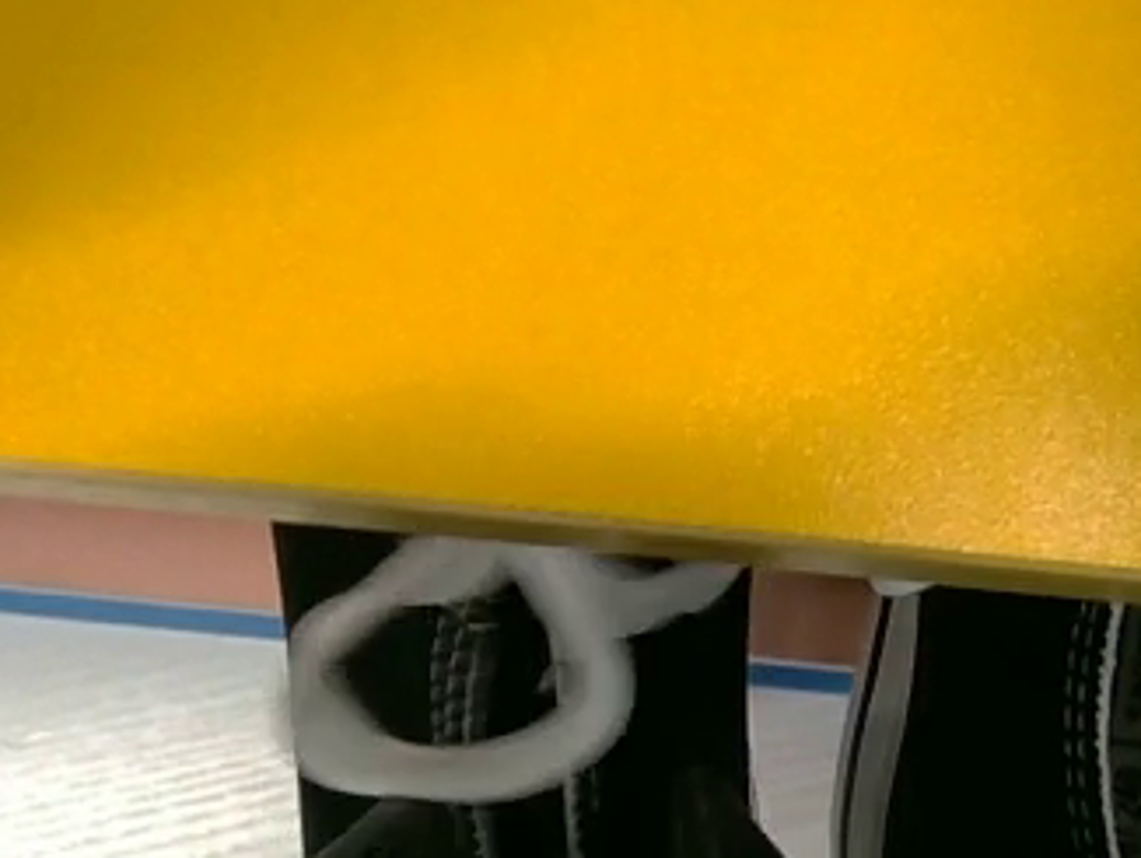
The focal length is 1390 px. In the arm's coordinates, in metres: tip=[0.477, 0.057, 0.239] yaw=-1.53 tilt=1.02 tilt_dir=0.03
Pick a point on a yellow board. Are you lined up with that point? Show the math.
Yellow board: pixel (1125, 187)
Where the gripper would land if lowered straight down: (557, 812)
Gap right in the picture ≈ 0.037 m
Gap up in the picture ≈ 0.037 m
Picture right, in the arm's axes = (cos(yaw), sin(yaw)) = (cos(-1.53), sin(-1.53)) = (0.041, -0.999)
Picture up, in the arm's axes = (-sin(yaw), cos(yaw)) = (0.999, 0.041)
Move = gap right · picture right + gap up · picture up = 0.037 · (0.041, -0.999) + 0.037 · (0.999, 0.041) = (0.038, -0.035) m
Target = tip + move = (0.477, 0.057) + (0.038, -0.035) = (0.515, 0.022) m
Length of the move = √(0.038² + (-0.035)²) = 0.052 m
Lined up (within 0.02 m)? 0.052 ≥ 0.02, so no
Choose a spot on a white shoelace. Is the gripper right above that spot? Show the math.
White shoelace: pixel (593, 604)
Where the gripper would land if lowered straight down: (557, 812)
Gap right in the picture ≈ 0.004 m
Gap up in the picture ≈ 0.019 m
Picture right, in the arm's axes = (cos(yaw), sin(yaw)) = (cos(-1.53), sin(-1.53)) = (0.041, -0.999)
Picture up, in the arm's axes = (-sin(yaw), cos(yaw)) = (0.999, 0.041)
Move = gap right · picture right + gap up · picture up = 0.004 · (0.041, -0.999) + 0.019 · (0.999, 0.041) = (0.019, -0.003) m
Target = tip + move = (0.477, 0.057) + (0.019, -0.003) = (0.496, 0.054) m
Length of the move = √(0.019² + (-0.003)²) = 0.019 m
Lined up (within 0.02 m)? 0.019 < 0.02, so yes
